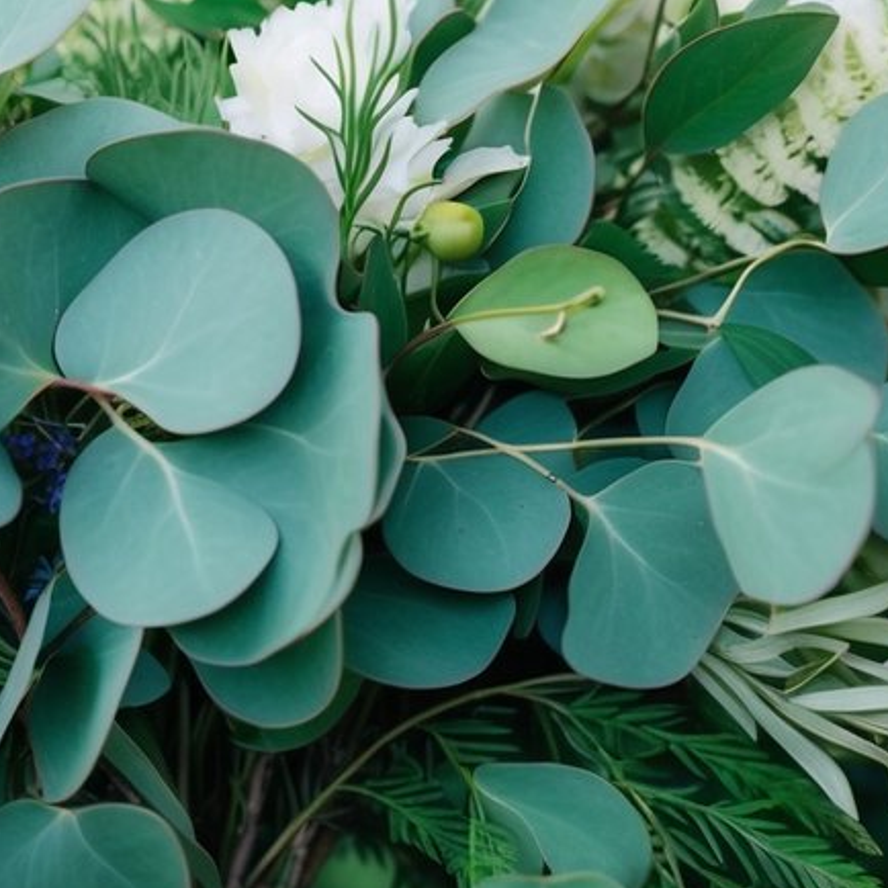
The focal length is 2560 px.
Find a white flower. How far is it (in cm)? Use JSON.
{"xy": [316, 86], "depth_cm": 56.5}
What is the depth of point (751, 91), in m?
0.581
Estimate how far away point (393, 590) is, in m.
0.568
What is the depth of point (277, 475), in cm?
52.3
